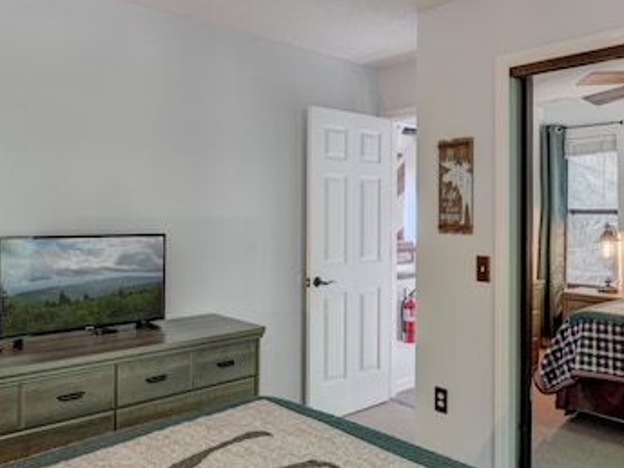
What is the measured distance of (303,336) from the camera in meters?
3.85

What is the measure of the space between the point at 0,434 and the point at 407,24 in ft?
9.14

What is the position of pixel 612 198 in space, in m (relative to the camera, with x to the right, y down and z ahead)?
(1.28, -0.15, 2.42)

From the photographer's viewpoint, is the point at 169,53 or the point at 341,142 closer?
the point at 169,53

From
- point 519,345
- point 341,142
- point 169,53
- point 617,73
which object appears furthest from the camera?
point 341,142

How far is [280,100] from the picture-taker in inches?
147

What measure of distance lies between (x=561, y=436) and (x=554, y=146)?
132 cm

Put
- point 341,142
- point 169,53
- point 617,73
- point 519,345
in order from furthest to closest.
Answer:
point 341,142
point 169,53
point 519,345
point 617,73

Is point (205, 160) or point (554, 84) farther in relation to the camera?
point (205, 160)

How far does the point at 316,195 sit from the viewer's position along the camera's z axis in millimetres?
3762

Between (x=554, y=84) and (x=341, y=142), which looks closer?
(x=554, y=84)

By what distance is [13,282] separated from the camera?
2.69 metres

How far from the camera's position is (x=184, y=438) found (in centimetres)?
164

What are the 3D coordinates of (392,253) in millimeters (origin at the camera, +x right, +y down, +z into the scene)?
(602, 138, 4279)

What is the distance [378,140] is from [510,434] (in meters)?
2.17

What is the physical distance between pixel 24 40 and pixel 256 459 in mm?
2299

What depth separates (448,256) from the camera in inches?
117

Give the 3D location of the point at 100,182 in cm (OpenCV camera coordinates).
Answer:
(-107, -27, 304)

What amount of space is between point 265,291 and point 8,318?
1465 millimetres

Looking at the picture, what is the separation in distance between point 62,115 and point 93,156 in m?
0.24

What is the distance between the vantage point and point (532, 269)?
271 centimetres

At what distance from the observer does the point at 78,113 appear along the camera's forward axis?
9.73ft

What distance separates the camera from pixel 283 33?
11.5 ft
